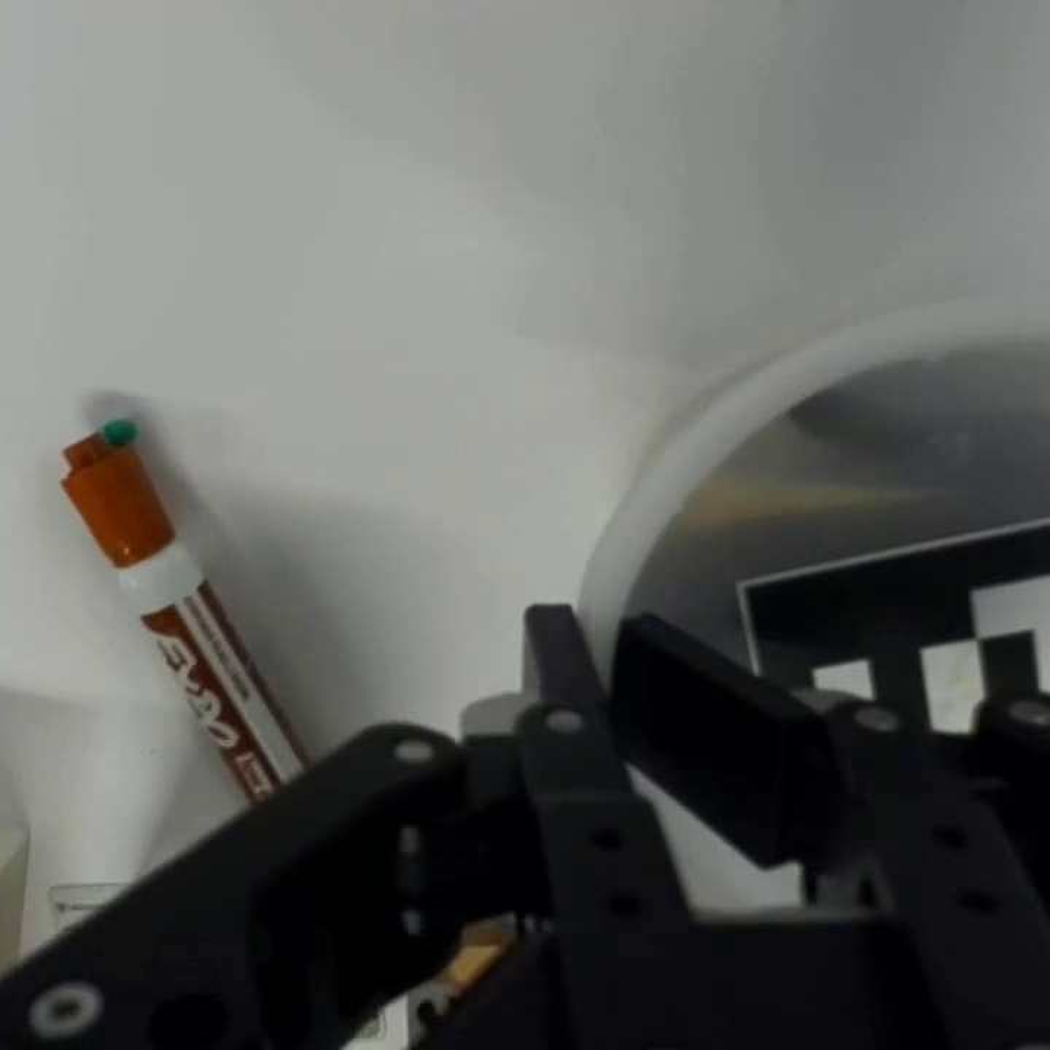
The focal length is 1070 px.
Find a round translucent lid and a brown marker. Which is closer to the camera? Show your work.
Round translucent lid: pixel (1040, 317), depth ≈ 21.9 cm
Brown marker: pixel (219, 684), depth ≈ 24.6 cm
Compare the depths: 21.9 < 24.6
Closer: round translucent lid
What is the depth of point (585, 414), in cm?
23.3
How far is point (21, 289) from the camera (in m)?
0.23
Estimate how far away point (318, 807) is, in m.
0.11
